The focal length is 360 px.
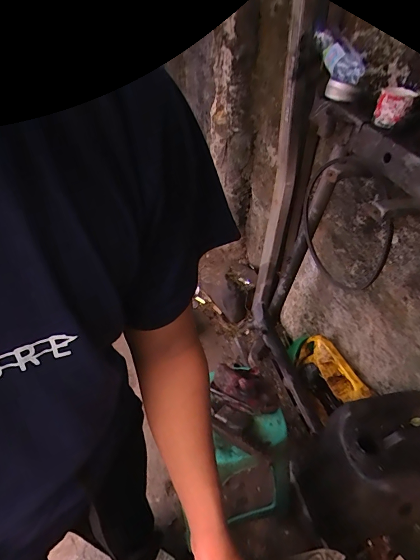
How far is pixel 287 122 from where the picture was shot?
1075 millimetres

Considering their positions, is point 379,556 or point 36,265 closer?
point 36,265

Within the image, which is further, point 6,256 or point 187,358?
point 187,358

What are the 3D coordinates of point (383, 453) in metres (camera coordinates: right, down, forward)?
(0.368, 0.368, 0.763)

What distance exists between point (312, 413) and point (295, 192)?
752 millimetres

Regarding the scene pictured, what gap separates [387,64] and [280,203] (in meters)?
0.490

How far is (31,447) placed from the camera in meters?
0.274

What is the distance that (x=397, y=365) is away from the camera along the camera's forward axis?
0.972 m

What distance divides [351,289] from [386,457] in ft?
1.554

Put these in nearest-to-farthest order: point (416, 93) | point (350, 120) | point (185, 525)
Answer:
point (416, 93) → point (350, 120) → point (185, 525)

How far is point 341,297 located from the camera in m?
1.122

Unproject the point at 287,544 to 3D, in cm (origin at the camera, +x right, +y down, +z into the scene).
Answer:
(23.1, 79.3, 108.1)

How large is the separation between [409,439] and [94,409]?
754 mm

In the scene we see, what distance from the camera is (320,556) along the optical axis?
61.2 cm

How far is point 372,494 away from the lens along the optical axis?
77.2 cm

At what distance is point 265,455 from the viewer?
79.5 centimetres

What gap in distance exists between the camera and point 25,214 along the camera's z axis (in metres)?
0.190

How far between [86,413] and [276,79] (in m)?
1.293

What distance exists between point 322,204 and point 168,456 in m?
0.754

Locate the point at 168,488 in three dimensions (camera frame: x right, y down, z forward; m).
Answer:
(-0.134, 0.669, 1.160)

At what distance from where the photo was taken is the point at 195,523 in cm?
40.7

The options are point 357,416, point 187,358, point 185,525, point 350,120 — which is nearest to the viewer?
point 187,358

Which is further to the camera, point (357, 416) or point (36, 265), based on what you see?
point (357, 416)
